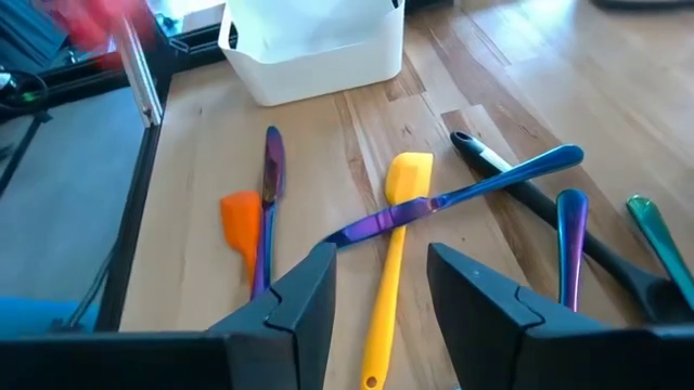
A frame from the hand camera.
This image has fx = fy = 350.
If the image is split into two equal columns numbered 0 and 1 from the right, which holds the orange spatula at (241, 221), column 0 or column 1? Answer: Column 1
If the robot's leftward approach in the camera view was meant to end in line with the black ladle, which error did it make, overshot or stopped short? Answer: Overshot
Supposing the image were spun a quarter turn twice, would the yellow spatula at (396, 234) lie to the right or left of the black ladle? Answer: Right
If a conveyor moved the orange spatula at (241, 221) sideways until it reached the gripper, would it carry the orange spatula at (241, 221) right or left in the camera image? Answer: Right
